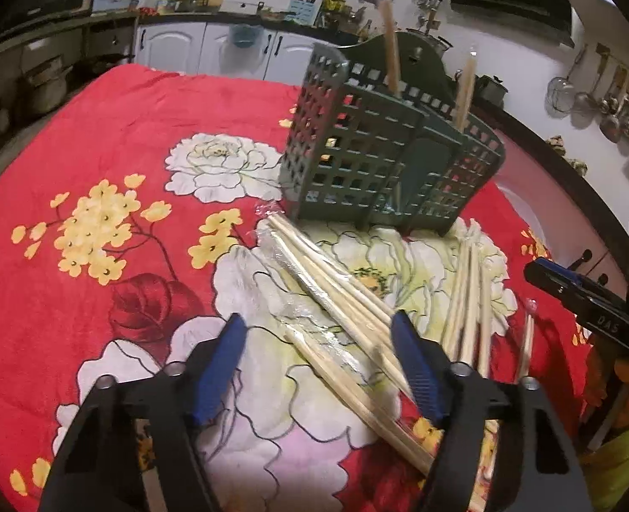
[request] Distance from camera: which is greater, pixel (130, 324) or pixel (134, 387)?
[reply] pixel (130, 324)
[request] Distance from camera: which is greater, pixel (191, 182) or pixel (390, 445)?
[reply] pixel (191, 182)
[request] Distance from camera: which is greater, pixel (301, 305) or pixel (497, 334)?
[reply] pixel (497, 334)
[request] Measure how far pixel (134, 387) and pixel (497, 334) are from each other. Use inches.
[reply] 9.7
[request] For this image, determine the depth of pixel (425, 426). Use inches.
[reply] 4.4
